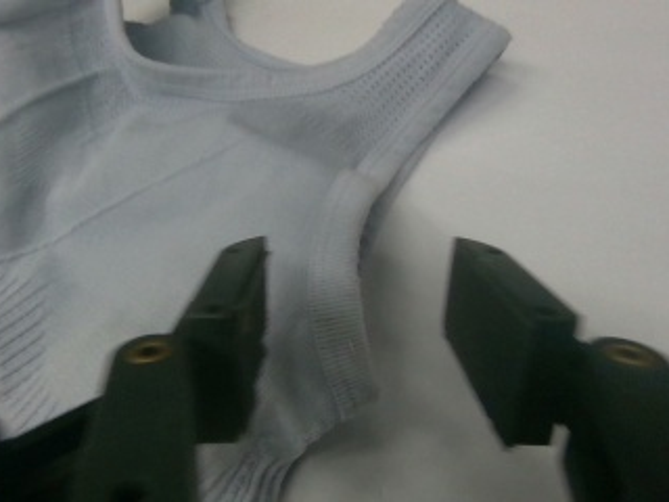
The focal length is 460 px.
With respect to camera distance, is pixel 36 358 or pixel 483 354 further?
pixel 36 358

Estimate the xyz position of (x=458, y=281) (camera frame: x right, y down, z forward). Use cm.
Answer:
(2.7, 0.6, 9.9)

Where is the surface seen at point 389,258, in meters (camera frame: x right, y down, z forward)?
(0.022, 0.003, 0.180)

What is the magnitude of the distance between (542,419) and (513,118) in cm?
16.6

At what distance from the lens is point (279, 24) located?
0.279 m

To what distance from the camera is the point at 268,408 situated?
0.114 m

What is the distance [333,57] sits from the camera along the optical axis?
0.827 ft

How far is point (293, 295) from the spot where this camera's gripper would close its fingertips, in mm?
25

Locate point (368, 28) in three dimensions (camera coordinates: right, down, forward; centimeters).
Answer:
(2.0, -12.8, 26.2)

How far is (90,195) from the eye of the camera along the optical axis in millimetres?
193

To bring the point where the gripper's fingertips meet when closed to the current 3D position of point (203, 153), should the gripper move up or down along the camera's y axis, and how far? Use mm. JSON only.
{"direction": "up", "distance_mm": 48}

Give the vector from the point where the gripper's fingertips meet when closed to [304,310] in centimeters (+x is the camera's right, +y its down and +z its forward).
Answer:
(-1.2, 1.0, 1.1)

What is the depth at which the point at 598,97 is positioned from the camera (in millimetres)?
207

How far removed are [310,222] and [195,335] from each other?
9.5 centimetres

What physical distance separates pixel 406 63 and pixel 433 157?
0.148 ft

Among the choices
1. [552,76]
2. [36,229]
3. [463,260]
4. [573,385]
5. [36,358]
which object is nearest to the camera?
[573,385]

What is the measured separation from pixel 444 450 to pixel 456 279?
0.069m

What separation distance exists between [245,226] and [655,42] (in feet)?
0.690

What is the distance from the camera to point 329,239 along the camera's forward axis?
0.135m

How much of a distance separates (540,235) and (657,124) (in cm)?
7.5

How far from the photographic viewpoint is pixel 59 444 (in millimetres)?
58

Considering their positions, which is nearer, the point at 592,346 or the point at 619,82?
the point at 592,346

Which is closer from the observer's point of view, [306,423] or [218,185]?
[306,423]

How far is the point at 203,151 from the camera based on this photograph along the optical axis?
19.1 cm

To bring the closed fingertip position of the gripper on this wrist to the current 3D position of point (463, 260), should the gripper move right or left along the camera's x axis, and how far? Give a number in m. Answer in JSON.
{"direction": "right", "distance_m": 0.023}

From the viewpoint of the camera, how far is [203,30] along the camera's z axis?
0.764ft

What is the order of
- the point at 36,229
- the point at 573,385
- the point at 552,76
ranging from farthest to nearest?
the point at 552,76
the point at 36,229
the point at 573,385
